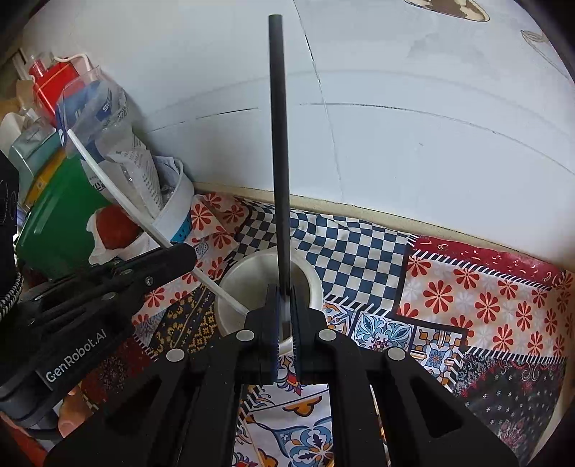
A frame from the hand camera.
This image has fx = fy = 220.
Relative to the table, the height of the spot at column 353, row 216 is 0.048 m.
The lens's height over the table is 0.251 m.
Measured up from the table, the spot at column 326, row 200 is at 0.042 m.
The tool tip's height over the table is 0.128 m.
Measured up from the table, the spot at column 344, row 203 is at 0.044 m.
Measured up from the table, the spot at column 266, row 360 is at 0.173 m.
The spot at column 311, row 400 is 0.000 m above the table.
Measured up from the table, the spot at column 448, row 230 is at 0.045 m.
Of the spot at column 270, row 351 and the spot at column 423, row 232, the spot at column 270, row 351 is higher.
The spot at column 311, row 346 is 0.165 m above the table.
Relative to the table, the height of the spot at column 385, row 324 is 0.000 m.
